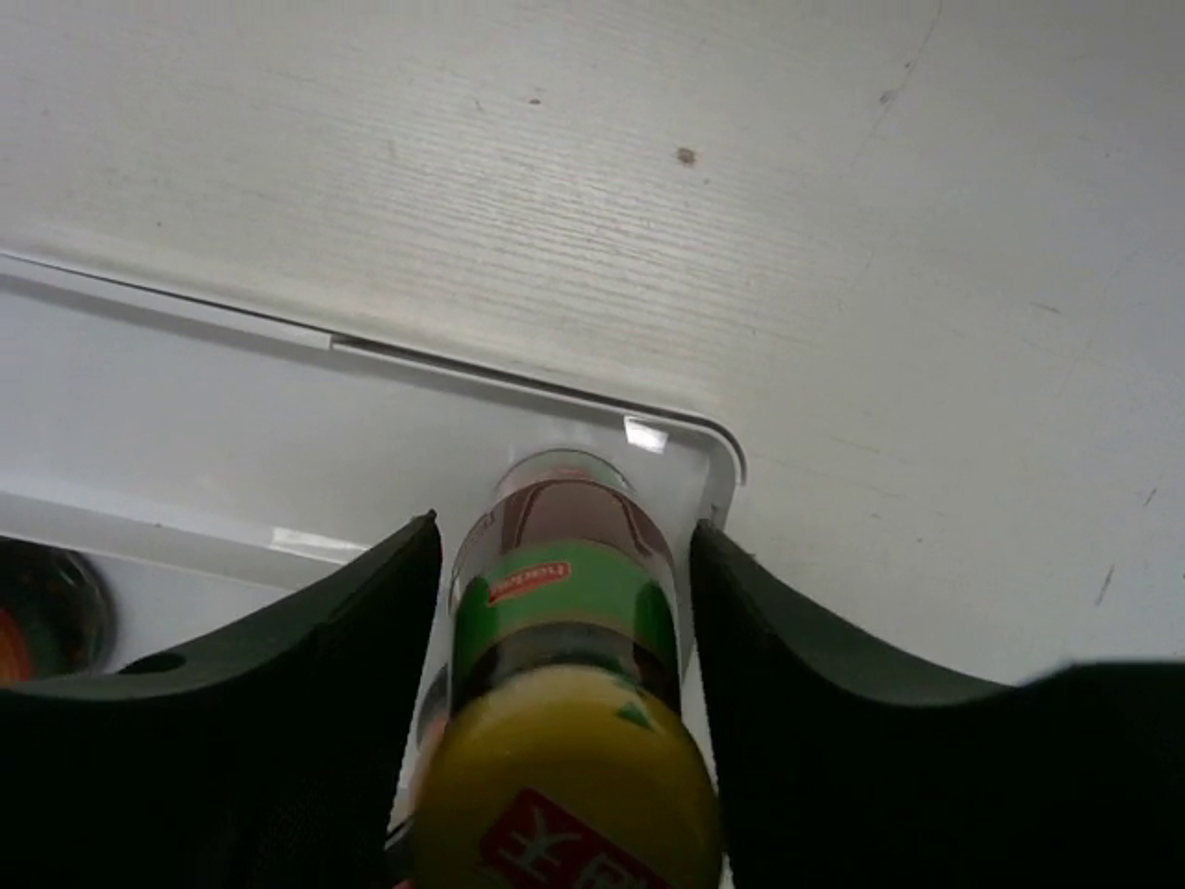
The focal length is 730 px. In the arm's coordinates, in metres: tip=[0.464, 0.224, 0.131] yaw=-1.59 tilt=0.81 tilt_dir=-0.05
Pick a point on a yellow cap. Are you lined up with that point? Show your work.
Yellow cap: at (565, 782)
Going straight down, the gripper lands at: (562, 536)
Error right in the picture ≈ 0.001 m
Error up in the picture ≈ -0.016 m
Picture right, in the arm's axes = (cos(yaw), sin(yaw)) = (cos(-1.59), sin(-1.59)) = (-0.019, -1.000)
Picture up, in the arm's axes = (-sin(yaw), cos(yaw)) = (1.000, -0.019)
Move = error right × picture right + error up × picture up = 0.001 × (-0.019, -1.000) + (-0.016) × (1.000, -0.019) = (-0.016, -0.001) m
Target = tip + move = (0.464, 0.224) + (-0.016, -0.001) = (0.448, 0.223) m
Length of the move = √((-0.016)² + (-0.001)²) = 0.016 m
Lined up (within 0.02 m)? 0.016 < 0.02, so yes
